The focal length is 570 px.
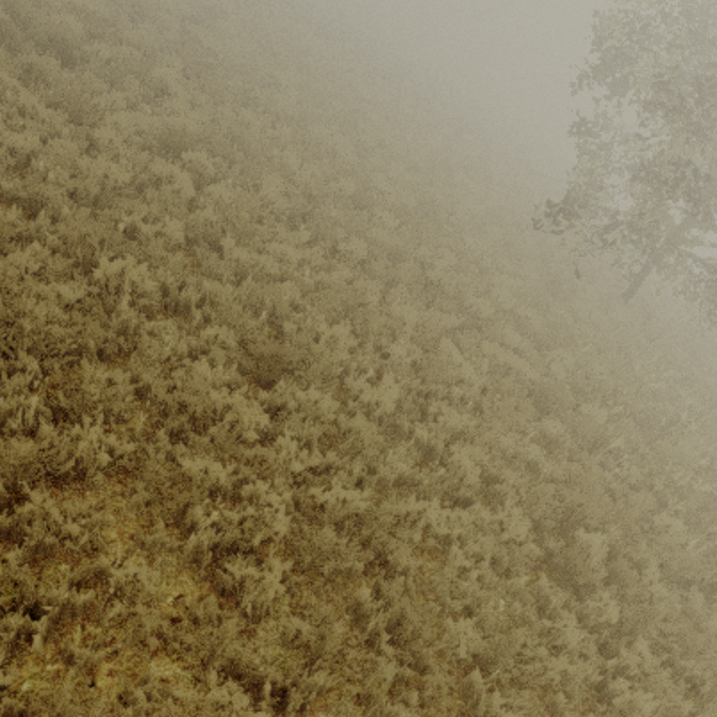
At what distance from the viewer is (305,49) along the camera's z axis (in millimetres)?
26499

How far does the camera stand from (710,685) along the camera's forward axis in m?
6.06

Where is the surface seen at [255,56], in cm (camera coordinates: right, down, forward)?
(-303, -919, 1978)

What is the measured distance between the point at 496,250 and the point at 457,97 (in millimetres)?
33142

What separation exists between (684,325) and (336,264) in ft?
49.0

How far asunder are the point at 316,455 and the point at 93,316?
266cm

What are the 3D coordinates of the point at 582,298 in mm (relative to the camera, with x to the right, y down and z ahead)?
(6322, -1620, 15858)

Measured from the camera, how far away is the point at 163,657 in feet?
13.6

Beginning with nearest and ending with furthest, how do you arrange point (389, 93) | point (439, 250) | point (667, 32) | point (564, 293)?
point (439, 250), point (564, 293), point (667, 32), point (389, 93)

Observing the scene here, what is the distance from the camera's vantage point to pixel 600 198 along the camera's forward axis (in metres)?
16.3

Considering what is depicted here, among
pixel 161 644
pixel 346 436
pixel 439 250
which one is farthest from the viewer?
pixel 439 250

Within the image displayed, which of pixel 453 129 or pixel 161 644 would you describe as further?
pixel 453 129

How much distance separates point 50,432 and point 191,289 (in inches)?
115

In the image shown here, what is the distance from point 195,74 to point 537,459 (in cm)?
1282

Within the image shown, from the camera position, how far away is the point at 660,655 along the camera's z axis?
253 inches

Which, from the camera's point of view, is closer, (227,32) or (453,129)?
(227,32)

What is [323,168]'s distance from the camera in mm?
13857

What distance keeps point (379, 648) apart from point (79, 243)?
575 centimetres

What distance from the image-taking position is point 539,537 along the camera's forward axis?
288 inches

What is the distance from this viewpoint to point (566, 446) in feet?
30.0

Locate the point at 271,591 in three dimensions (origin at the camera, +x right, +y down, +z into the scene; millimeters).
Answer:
(-670, 1832, 4339)

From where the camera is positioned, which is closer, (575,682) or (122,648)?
(122,648)

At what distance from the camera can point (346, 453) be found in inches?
265
